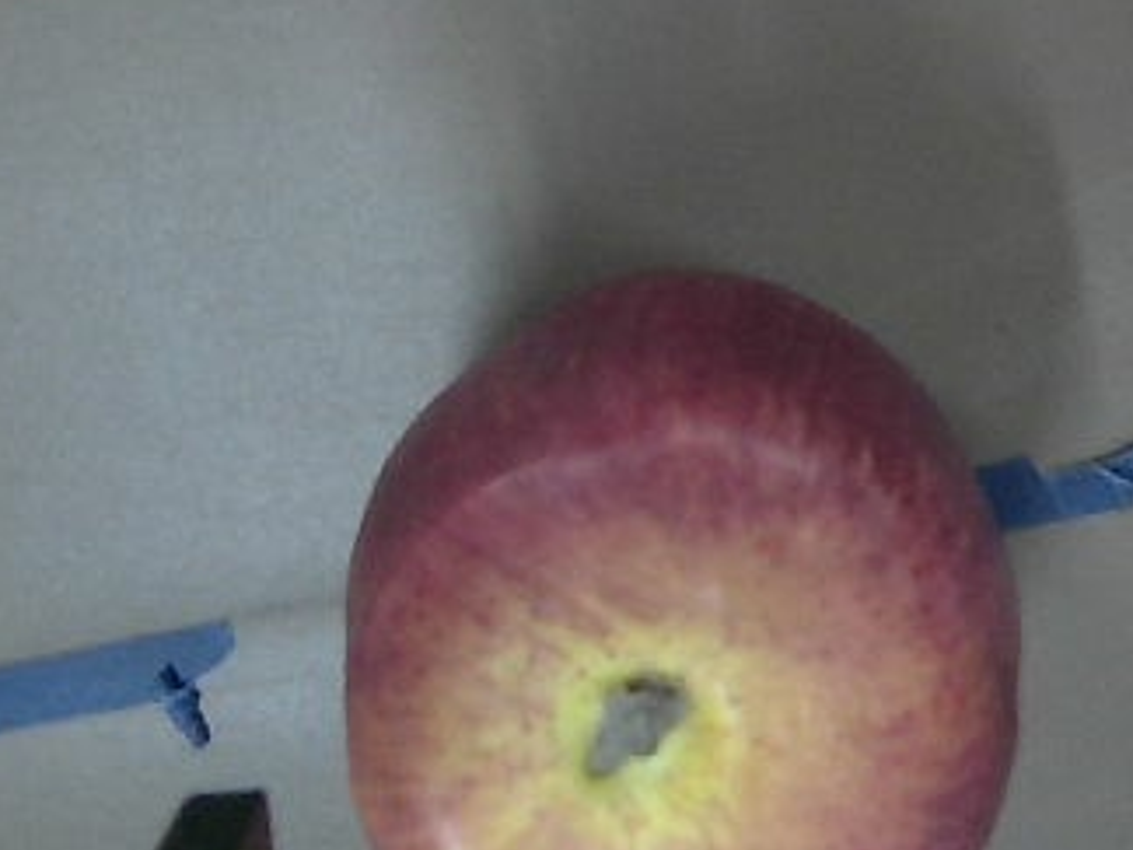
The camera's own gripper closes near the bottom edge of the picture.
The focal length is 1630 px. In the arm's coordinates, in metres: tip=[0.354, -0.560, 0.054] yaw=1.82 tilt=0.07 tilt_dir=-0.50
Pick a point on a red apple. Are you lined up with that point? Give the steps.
Red apple: pixel (687, 655)
Going straight down, the gripper lands at: (756, 819)
Offset right in the image ≈ -0.006 m
Offset up in the image ≈ 0.020 m
Image right, in the arm's axes = (cos(yaw), sin(yaw)) = (cos(1.82), sin(1.82)) = (-0.247, 0.969)
Image up, in the arm's axes = (-sin(yaw), cos(yaw)) = (-0.969, -0.247)
Move = offset right × image right + offset up × image up = -0.006 × (-0.247, 0.969) + 0.020 × (-0.969, -0.247) = (-0.018, -0.011) m
New position = tip + move = (0.354, -0.560) + (-0.018, -0.011) = (0.336, -0.571) m
Distance to move = √((-0.018)² + (-0.011)²) = 0.021 m
Lined up (within 0.02 m)? 0.021 ≥ 0.02, so no
